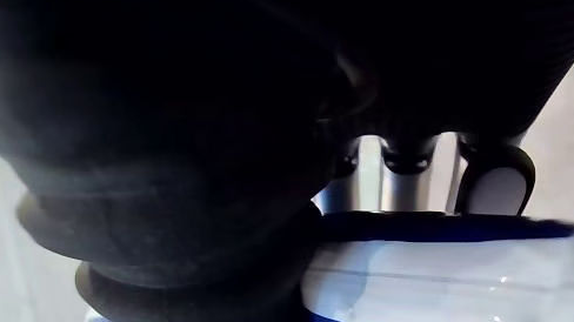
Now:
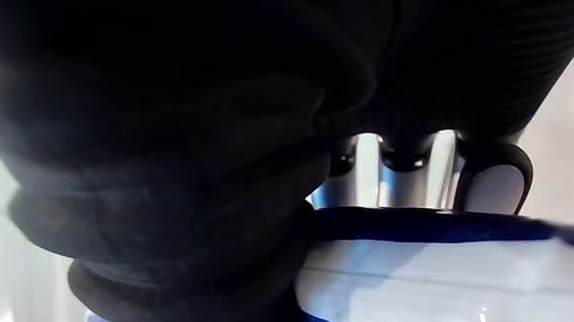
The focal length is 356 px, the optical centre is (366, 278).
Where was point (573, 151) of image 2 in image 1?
hidden
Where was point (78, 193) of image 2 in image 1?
on the gripper
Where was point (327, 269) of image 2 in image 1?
moved
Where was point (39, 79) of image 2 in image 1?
on the gripper
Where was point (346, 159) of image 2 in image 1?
on the gripper
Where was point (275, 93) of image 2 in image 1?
on the gripper
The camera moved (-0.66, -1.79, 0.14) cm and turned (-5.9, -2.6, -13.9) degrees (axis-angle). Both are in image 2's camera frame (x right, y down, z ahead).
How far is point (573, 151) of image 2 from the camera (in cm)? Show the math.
Same point in image 1: hidden, so can't triangulate
Depth ≈ 32.8 cm
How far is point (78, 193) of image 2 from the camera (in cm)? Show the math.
Same point in image 1: it moves with the camera, so can't triangulate
Depth ≈ 4.7 cm
